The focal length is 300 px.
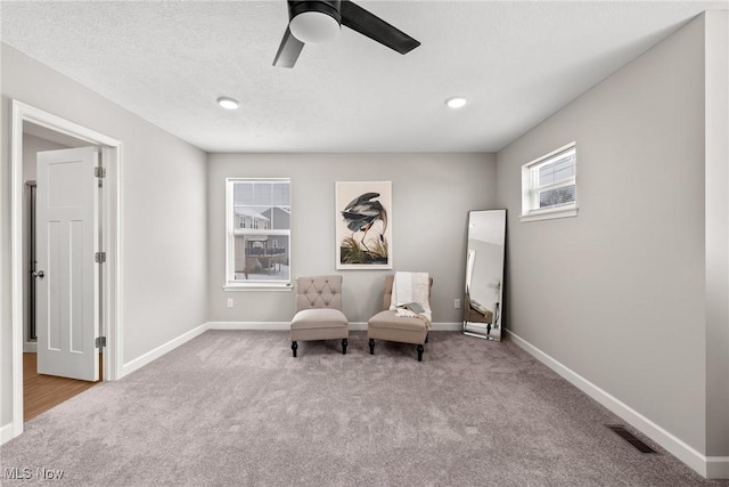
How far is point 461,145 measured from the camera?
389 centimetres

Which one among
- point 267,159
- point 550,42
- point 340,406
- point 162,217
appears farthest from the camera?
point 267,159

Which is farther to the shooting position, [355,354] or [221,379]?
[355,354]

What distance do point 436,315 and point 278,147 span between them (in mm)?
3142

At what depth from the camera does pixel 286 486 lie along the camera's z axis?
1552mm

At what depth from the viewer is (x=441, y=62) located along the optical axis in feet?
6.86

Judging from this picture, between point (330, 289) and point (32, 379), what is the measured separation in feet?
9.47

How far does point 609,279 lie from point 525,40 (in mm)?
1785

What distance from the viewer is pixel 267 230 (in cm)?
436

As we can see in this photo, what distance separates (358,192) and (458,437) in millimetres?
3080

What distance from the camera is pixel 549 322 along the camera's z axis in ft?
9.86

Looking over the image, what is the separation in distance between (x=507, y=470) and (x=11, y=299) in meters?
3.17

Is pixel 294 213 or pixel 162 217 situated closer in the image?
pixel 162 217

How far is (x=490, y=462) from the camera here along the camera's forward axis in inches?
67.7

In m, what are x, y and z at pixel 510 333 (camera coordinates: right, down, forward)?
(1.84, 1.13, 3.79)

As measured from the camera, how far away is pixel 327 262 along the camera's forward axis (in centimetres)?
427

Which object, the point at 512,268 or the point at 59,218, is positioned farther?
the point at 512,268

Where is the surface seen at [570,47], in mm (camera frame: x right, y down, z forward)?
(1312, -1250, 1926)

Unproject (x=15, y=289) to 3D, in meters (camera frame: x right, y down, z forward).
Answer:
(-2.24, 0.29, 1.94)

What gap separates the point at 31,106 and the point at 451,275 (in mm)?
4345

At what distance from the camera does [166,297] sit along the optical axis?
342cm

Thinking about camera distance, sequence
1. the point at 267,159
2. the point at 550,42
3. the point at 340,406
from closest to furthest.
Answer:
the point at 550,42 → the point at 340,406 → the point at 267,159

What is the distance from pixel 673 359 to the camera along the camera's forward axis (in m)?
1.79
